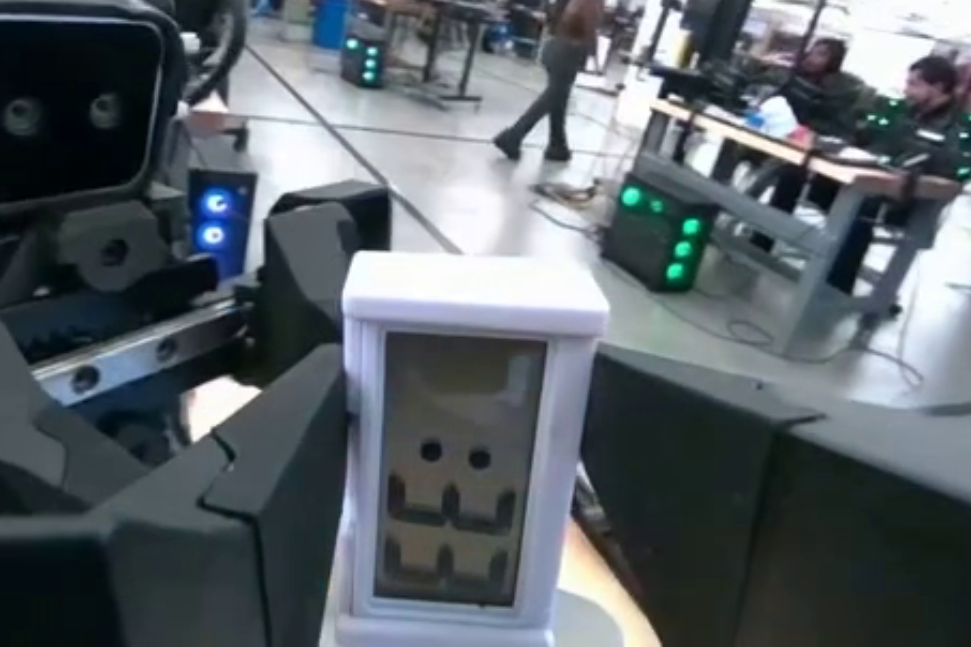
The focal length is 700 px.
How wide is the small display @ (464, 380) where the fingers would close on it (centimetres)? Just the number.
2.1

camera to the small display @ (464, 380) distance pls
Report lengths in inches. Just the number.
3.7

